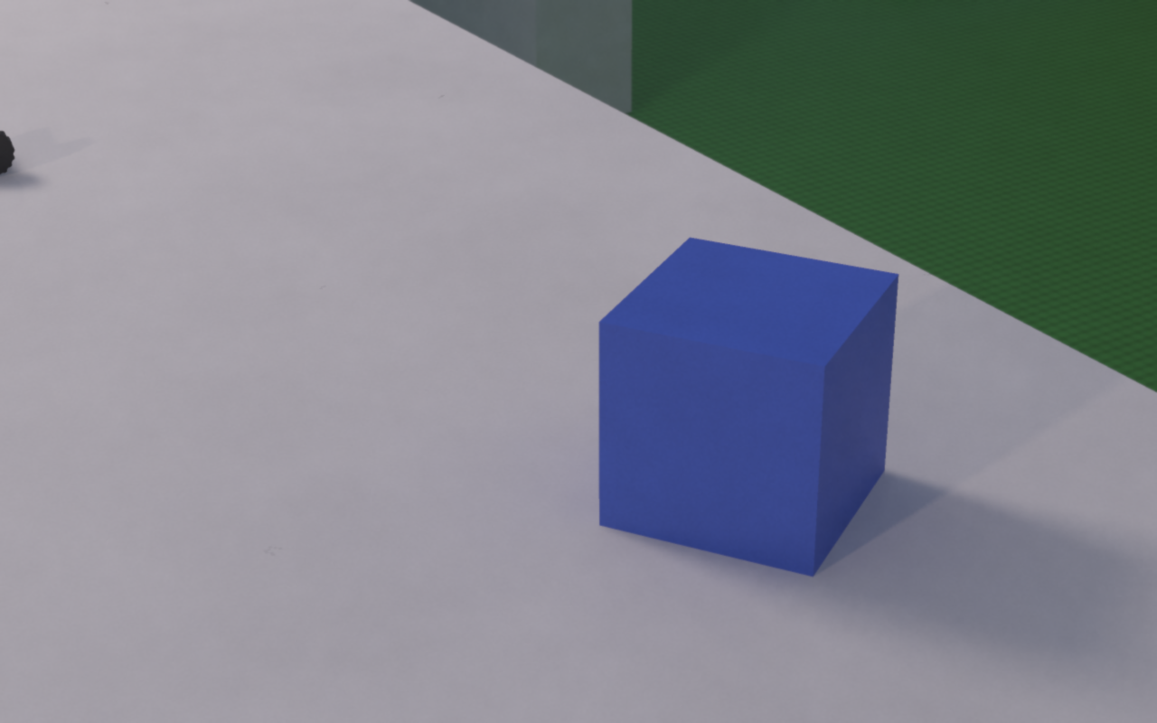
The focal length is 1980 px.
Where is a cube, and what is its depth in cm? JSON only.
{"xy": [746, 402], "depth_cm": 37.0}
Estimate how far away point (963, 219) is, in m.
2.476
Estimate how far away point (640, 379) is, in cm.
37.8
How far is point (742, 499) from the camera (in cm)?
38.0
